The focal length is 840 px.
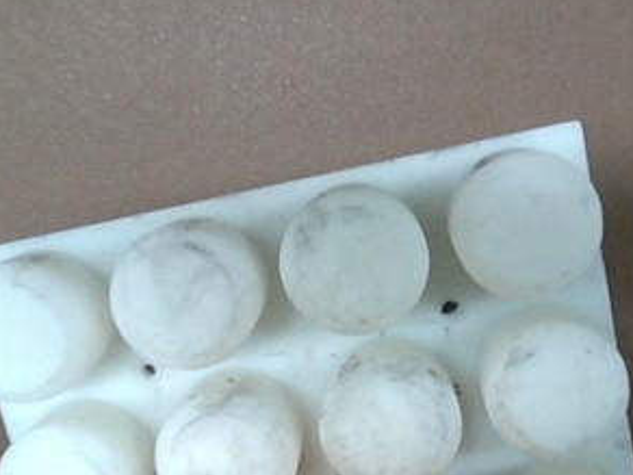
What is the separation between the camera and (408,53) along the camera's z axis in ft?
0.55

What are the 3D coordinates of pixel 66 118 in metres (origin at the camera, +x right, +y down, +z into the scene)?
(-0.050, -0.024, 0.175)

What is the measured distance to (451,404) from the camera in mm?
156

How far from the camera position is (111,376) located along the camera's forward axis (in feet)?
0.58

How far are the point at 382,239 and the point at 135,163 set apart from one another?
0.186ft

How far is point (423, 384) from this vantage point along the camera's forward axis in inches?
6.12

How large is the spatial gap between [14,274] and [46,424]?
0.103 ft

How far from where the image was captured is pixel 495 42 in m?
0.17

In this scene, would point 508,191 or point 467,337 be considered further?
point 467,337

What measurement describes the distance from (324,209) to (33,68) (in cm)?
6.8

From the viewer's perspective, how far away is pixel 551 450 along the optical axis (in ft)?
0.51

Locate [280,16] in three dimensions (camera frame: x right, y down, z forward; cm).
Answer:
(-0.7, -4.3, 16.9)

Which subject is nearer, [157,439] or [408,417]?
[408,417]

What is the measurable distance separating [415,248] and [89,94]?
73 millimetres

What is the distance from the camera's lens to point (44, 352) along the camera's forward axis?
0.16m

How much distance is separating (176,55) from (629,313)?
107 mm

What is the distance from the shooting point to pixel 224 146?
6.84 inches

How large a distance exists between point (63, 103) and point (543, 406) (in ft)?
0.37

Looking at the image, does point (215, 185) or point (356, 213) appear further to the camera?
point (215, 185)

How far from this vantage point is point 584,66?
0.17 metres

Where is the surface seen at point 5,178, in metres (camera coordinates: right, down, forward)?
(-0.064, -0.012, 0.178)
